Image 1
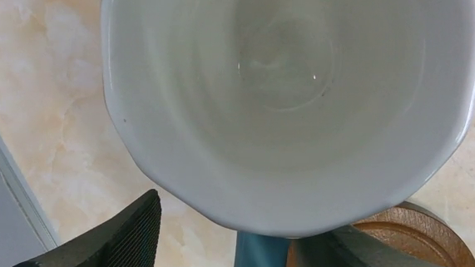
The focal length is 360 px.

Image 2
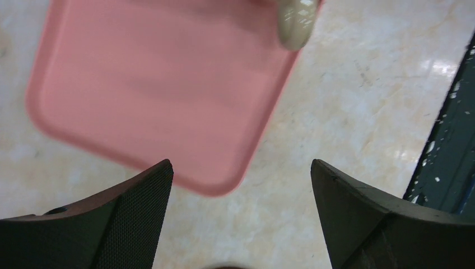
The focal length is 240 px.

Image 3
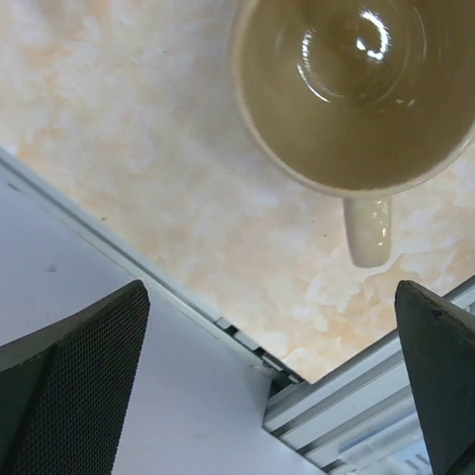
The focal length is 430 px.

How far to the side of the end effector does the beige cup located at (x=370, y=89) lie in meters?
0.049 right
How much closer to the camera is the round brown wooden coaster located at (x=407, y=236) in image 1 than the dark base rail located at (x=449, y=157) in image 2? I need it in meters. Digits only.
0.076
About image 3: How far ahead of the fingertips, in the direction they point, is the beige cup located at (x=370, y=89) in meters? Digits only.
0.111
